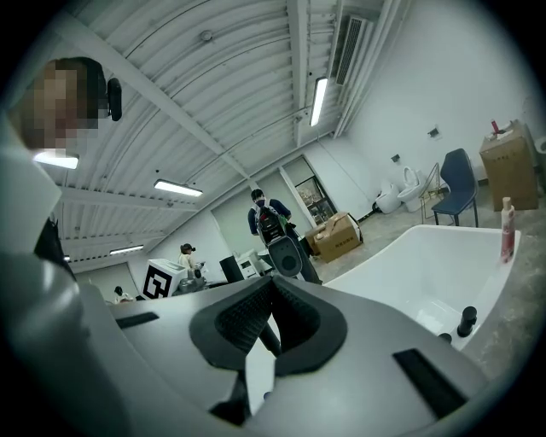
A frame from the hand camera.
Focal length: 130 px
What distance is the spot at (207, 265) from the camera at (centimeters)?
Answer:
357.9cm
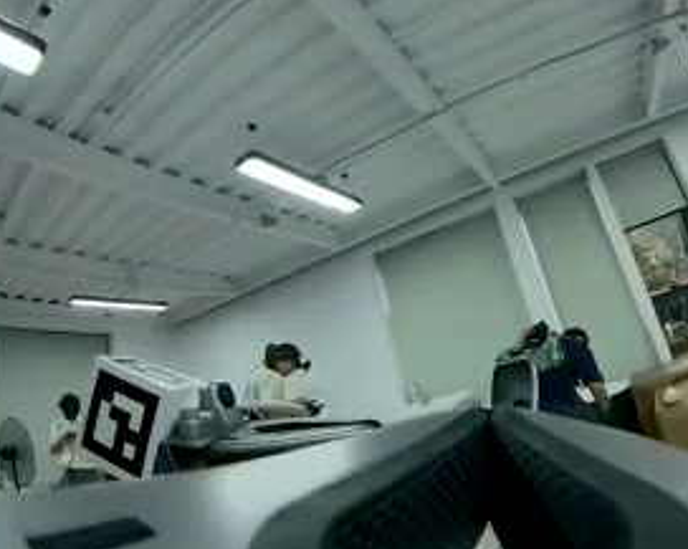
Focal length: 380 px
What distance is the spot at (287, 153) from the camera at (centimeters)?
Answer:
291.3cm
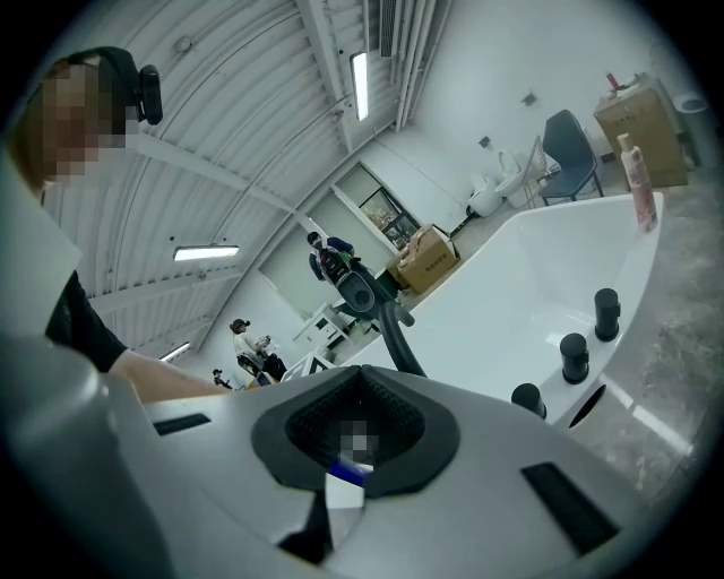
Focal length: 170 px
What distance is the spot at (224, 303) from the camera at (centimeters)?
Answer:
359.5cm
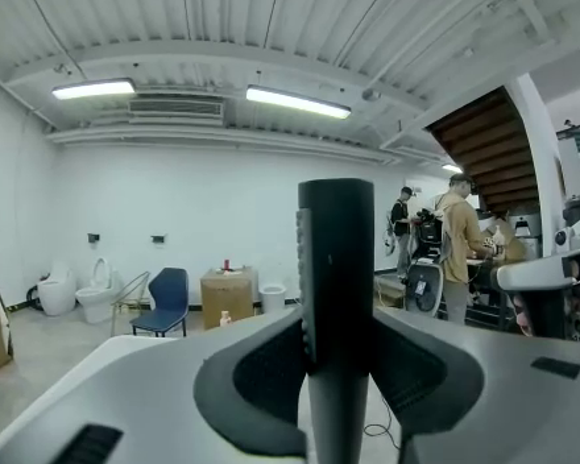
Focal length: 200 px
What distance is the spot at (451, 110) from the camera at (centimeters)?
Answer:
165.3cm
